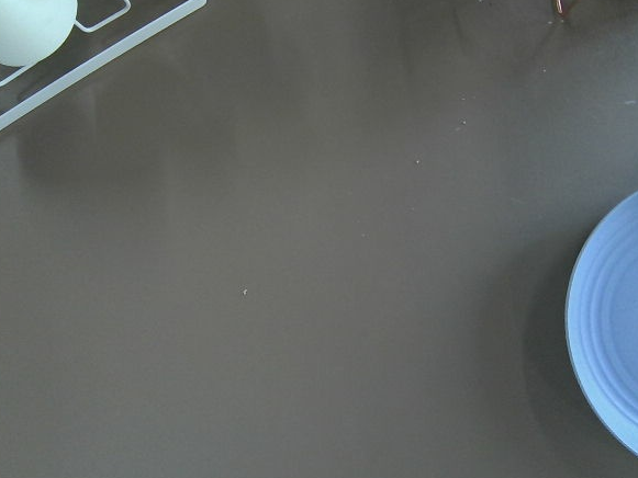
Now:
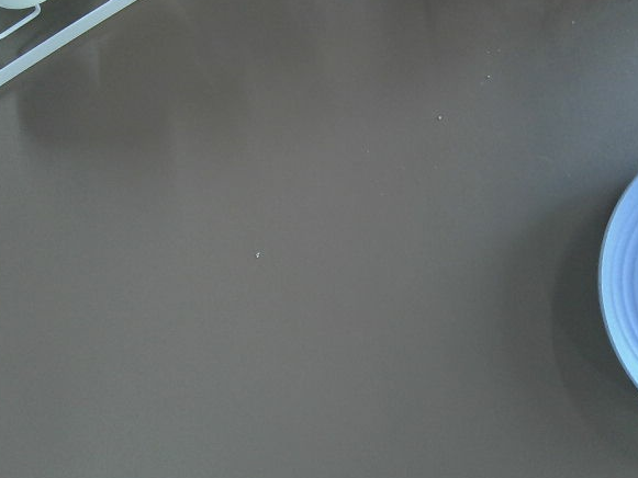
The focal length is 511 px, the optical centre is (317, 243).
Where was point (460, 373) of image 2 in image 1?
[436, 405]
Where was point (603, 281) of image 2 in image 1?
[570, 319]
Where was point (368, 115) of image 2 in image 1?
[350, 159]
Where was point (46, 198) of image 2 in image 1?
[44, 236]
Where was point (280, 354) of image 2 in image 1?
[265, 387]
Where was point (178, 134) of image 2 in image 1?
[170, 175]
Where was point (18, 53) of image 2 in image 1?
[19, 98]
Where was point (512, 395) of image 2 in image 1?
[485, 427]
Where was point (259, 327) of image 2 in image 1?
[245, 360]
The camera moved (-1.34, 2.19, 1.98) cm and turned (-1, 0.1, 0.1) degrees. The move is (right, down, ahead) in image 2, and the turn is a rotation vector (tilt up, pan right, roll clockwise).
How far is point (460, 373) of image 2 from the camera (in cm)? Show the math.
Match in image 1: (436, 405)
Lens distortion: small
Corrected for the turn = (436, 405) rotated by (1, -0.1, -0.1) degrees = (435, 395)
Disparity in x = 435 - 460 = -25 px
Pixels from centre = 435 - 317 = 118 px
Depth = (focal length * move right - pixels from centre * move ahead) / disparity = (511 * (-1.34) - 118 * 1.98) / (-25) = (-684.74 - 233.64) / (-25) = -918.38 / (-25) = 36.7 cm
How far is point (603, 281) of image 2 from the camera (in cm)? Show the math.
Match in image 1: (570, 319)
Lens distortion: small
Corrected for the turn = (570, 319) rotated by (1, -0.1, -0.1) degrees = (568, 309)
Disparity in x = 568 - 603 = -35 px
Pixels from centre = 568 - 317 = 251 px
Depth = (focal length * move right - pixels from centre * move ahead) / disparity = (511 * (-1.34) - 251 * 1.98) / (-35) = (-684.74 - 496.98) / (-35) = -1181.72 / (-35) = 33.8 cm
